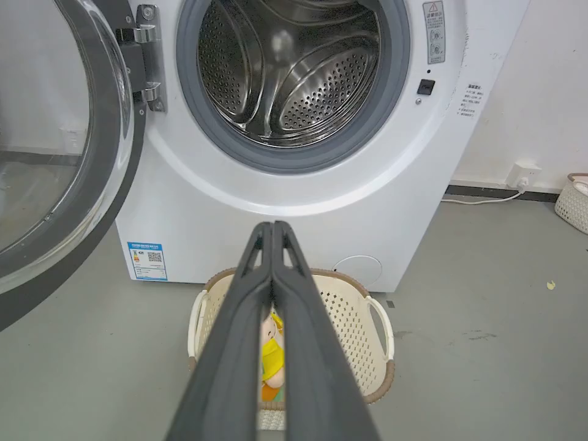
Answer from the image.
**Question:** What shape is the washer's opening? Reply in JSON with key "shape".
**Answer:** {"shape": "round"}

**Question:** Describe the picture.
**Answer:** A dark gripper points over a cream basket with a yellow item and other things inside, on a grey floor in front of a white washing machine with its door open.

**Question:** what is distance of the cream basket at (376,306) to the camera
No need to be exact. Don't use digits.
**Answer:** fifty centimetres

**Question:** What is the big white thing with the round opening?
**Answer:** It is a front-loading washing machine.

